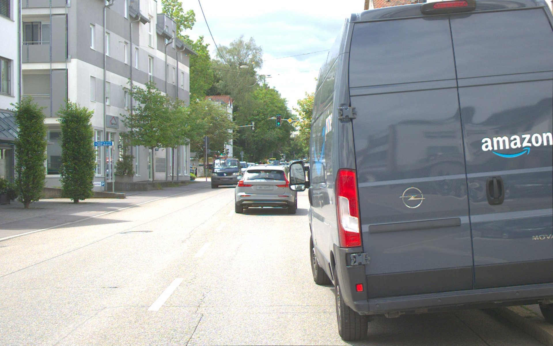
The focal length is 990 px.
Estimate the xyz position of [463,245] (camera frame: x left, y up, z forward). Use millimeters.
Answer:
(-1418, -563, 7409)

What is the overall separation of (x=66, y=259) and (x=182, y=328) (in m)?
7.95

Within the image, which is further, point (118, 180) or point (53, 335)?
point (118, 180)

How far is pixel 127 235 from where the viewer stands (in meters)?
22.4

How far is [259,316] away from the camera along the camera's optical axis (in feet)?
32.8

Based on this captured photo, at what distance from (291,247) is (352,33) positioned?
1109 cm

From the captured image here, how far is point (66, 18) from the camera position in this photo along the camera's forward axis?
51856 millimetres

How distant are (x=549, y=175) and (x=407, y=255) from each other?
123cm

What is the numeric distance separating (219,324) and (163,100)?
51190 mm

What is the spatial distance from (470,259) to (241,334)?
2.52 meters

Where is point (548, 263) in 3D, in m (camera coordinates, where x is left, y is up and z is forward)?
(-2.07, -0.71, 7.46)

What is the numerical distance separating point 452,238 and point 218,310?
3767mm

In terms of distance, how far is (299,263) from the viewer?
1551 cm

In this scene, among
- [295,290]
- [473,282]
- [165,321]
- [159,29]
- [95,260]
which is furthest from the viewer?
[159,29]

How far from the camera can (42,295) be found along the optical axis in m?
12.0

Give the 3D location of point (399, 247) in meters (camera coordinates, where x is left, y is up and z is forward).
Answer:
(-0.94, -0.59, 7.45)

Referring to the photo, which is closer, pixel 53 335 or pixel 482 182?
pixel 482 182

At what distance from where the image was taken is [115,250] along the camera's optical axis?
60.0 feet

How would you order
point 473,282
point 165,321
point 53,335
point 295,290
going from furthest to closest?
1. point 295,290
2. point 165,321
3. point 53,335
4. point 473,282

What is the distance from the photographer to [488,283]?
739 centimetres

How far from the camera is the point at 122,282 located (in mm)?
13279

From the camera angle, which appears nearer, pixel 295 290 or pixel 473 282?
pixel 473 282

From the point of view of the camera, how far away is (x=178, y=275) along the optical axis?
14.0 meters
